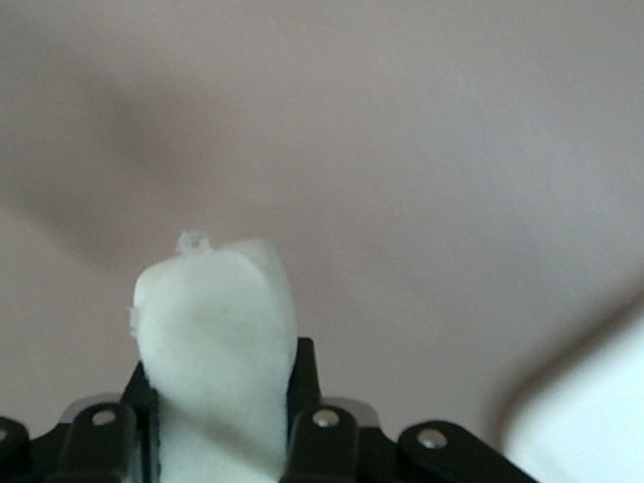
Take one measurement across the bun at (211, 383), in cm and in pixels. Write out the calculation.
True size ≈ 3.1 cm
Edge pixels: (150, 383), (288, 383)
Apparent size = 288 − 150 = 138 px
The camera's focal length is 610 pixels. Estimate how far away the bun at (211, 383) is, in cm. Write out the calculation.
Depth = focal length × true size ÷ apparent size = 610 × 3.1 ÷ 138 = 13.7 cm
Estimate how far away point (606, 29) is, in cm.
21.4
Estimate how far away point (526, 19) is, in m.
0.211
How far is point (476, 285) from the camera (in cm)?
24.0
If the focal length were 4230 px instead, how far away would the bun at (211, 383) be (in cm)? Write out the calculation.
Depth = focal length × true size ÷ apparent size = 4230 × 3.1 ÷ 138 = 95.0 cm
